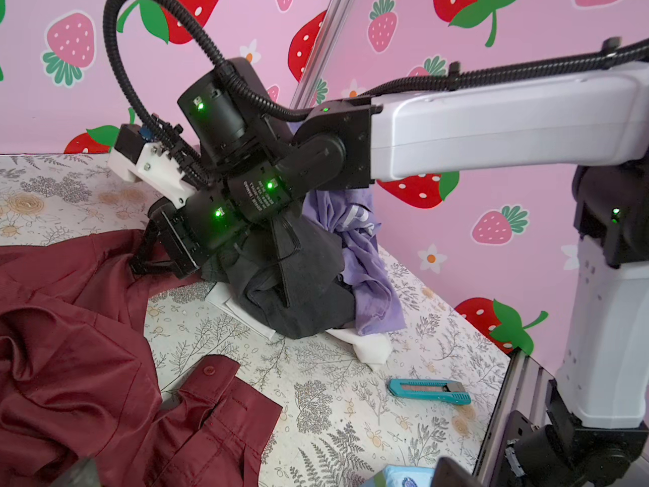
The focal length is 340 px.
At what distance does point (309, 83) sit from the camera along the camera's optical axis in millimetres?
869

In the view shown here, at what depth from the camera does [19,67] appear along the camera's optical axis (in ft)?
1.368

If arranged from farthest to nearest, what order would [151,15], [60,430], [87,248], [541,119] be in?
[151,15] → [87,248] → [541,119] → [60,430]

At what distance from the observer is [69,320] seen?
8.51 inches

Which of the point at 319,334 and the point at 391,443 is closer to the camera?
the point at 391,443

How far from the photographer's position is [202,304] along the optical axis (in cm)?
40.9

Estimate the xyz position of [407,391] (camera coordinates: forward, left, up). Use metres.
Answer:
(0.465, -0.109, -0.190)

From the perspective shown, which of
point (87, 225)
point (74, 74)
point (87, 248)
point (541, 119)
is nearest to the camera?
point (541, 119)

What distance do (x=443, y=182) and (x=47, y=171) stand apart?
0.703 meters

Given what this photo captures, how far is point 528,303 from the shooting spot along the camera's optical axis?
0.706m

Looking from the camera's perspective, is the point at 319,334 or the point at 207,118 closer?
the point at 207,118

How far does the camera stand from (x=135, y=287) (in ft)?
1.090

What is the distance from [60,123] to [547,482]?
80.6cm

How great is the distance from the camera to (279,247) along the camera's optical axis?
1.178 feet

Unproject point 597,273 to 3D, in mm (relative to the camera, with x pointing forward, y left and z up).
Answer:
(330, -229, -27)

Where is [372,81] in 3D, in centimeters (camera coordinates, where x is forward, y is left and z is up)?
(78.9, -9.2, 31.9)

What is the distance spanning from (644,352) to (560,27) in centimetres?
48.7

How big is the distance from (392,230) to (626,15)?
1.448ft

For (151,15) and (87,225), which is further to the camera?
(151,15)

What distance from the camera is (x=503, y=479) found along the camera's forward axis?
0.421 m

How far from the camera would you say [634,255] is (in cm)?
30.0

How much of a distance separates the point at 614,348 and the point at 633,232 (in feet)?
0.393

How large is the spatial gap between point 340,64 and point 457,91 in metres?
0.616
